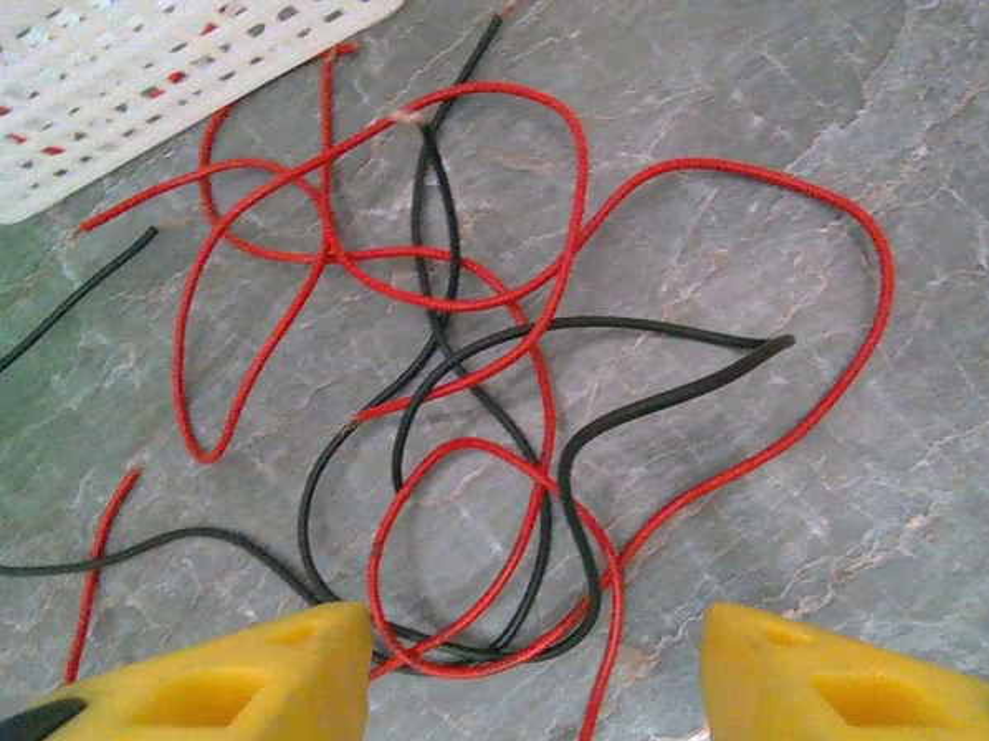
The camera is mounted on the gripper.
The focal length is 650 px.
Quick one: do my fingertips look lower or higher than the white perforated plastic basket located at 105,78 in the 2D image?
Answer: Lower.
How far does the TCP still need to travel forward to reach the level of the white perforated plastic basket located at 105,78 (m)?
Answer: Roughly 0.142 m.
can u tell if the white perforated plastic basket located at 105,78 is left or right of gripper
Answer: Left.
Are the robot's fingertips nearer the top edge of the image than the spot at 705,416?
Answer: No.
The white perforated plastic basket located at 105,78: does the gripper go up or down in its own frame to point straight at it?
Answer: Up.
